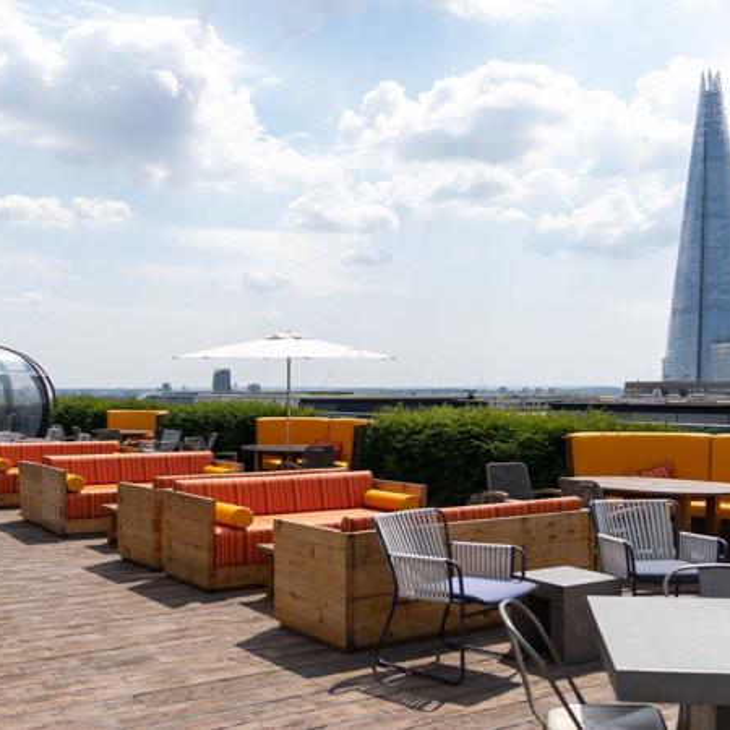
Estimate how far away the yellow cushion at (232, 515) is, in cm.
794.9
